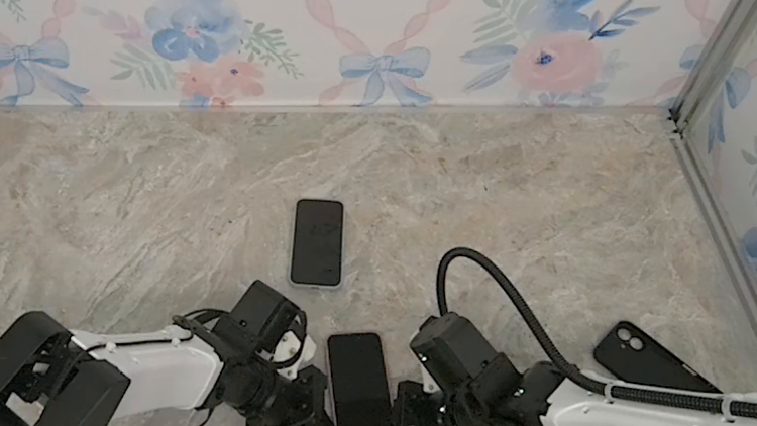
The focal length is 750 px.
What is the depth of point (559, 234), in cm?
108.6
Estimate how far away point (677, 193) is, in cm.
113.5
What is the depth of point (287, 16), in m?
1.134
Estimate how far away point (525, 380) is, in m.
0.685
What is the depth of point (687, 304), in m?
1.013
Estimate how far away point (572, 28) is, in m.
1.150
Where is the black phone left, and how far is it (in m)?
(317, 233), 1.073 m
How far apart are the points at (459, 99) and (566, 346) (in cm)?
46.0
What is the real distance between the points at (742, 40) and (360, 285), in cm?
68.0
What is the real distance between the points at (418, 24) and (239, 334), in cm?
60.9
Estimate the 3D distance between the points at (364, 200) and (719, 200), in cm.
57.2
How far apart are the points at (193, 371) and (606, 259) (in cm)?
66.1
